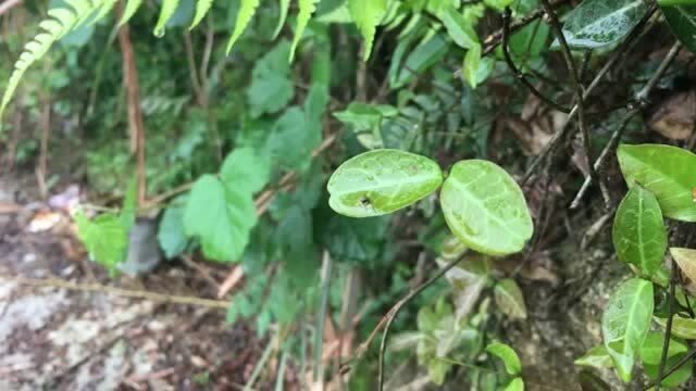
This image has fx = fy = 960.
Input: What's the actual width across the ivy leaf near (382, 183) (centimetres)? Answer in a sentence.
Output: The span of the ivy leaf near (382, 183) from edge to edge is 2.6 cm.
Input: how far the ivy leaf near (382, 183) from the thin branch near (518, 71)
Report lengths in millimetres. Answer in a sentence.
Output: In the real scene, the ivy leaf near (382, 183) and the thin branch near (518, 71) are separated by 92 mm, point to point.
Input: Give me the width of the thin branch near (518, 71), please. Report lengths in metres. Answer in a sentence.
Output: Side to side, the width of the thin branch near (518, 71) is about 0.003 m.
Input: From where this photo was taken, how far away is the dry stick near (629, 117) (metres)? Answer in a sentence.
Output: The distance between the lens and the dry stick near (629, 117) is 0.435 m.
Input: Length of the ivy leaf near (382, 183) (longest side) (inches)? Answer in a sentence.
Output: The true length of the ivy leaf near (382, 183), not its pixel size, is 1.8 in.
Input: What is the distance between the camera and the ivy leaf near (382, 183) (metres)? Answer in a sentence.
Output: The ivy leaf near (382, 183) sits 0.391 m from the camera.
